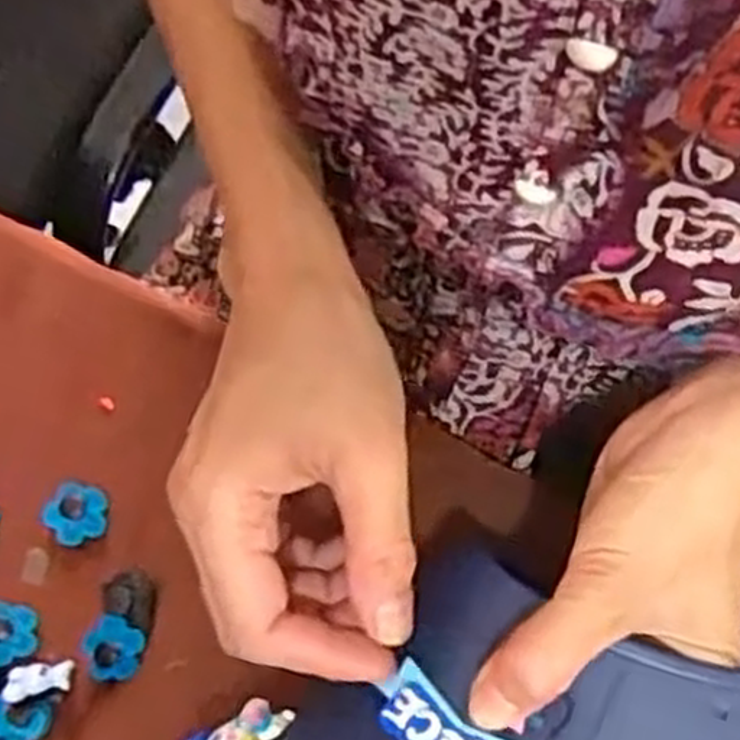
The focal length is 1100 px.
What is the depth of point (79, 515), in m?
0.44
